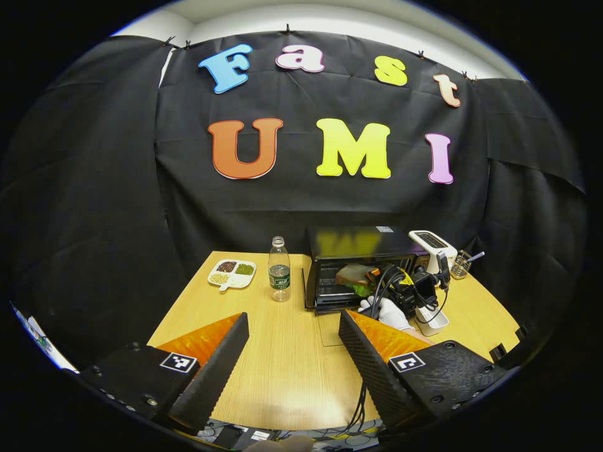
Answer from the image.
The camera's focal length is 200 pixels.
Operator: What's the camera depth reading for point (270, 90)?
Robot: ~635 millimetres
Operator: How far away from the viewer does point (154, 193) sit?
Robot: ~637 millimetres
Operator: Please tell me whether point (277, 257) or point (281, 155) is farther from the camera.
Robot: point (281, 155)
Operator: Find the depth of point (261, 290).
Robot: ~563 millimetres
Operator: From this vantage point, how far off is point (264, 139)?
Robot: ~709 millimetres
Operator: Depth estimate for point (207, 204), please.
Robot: ~759 millimetres
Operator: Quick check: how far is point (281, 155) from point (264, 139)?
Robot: ~98 millimetres
